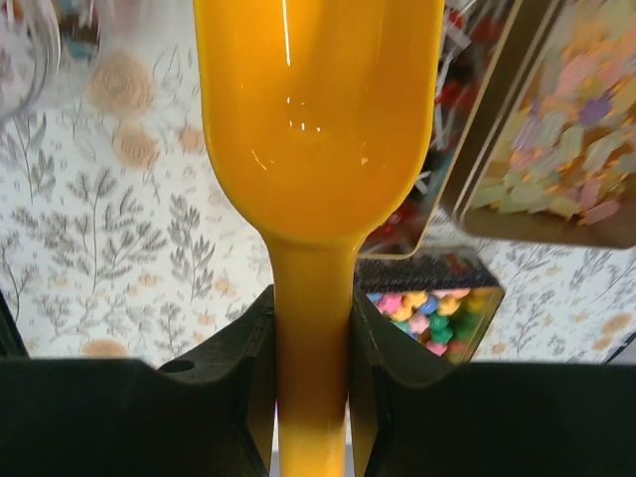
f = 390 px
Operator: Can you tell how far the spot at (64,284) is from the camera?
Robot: about 12.6 inches
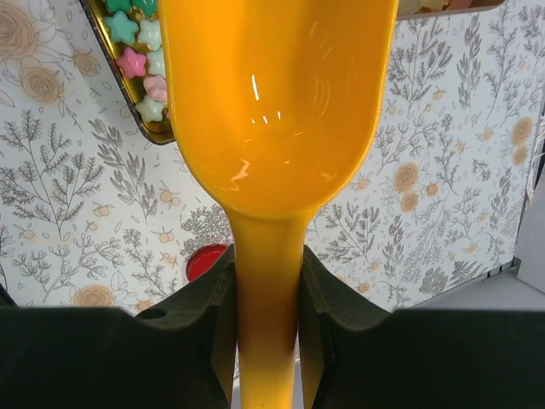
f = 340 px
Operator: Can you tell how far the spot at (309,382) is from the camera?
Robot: about 3.5 inches
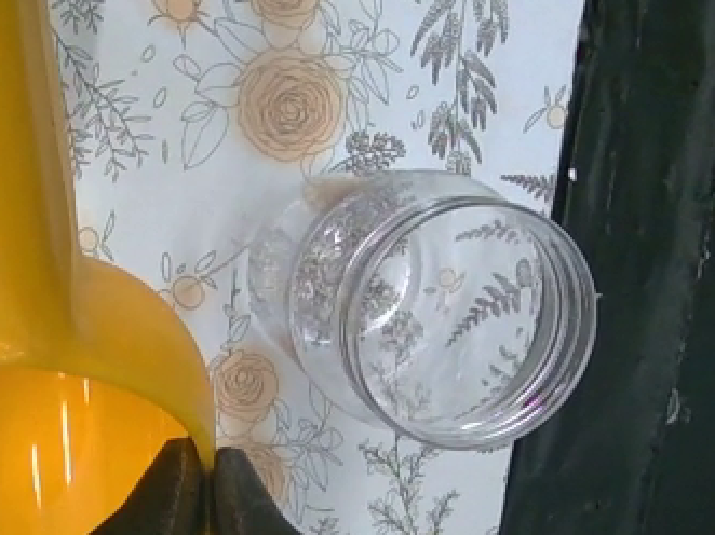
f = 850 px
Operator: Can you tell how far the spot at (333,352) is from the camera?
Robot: about 8.3 inches
